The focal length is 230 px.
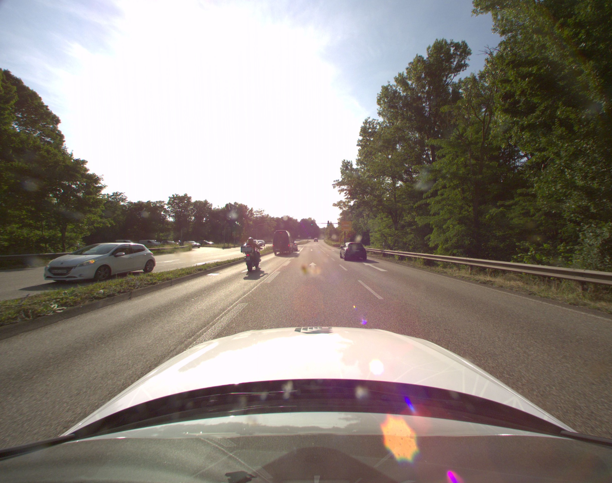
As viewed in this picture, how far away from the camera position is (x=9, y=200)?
18.3m

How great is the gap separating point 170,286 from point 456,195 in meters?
17.8

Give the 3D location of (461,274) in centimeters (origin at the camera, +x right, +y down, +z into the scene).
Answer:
(648, 144, 979)

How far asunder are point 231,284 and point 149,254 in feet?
19.2

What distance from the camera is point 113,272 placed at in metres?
9.20

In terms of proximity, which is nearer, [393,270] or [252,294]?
[252,294]

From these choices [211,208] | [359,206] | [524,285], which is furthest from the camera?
[211,208]

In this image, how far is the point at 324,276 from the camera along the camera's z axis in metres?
10.1

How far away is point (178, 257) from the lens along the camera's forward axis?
22.4m

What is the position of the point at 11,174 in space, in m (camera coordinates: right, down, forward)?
(-28.05, -6.13, 21.50)

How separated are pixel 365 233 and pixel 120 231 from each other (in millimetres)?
76012

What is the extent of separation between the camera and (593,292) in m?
5.56

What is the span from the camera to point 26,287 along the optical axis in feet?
24.8

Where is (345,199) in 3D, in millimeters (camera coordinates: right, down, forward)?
(4354, -4896, 28258)

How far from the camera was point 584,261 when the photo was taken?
23.7 ft

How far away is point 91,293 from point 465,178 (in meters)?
17.6

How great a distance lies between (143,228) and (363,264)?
266 feet

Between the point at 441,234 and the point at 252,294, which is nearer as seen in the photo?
the point at 252,294

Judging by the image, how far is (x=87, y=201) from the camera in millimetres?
19854

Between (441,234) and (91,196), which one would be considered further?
(91,196)

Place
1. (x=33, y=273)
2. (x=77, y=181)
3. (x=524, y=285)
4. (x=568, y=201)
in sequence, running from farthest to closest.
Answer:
1. (x=77, y=181)
2. (x=33, y=273)
3. (x=568, y=201)
4. (x=524, y=285)

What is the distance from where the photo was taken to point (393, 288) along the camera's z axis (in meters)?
7.42

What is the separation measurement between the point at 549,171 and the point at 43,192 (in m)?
33.6
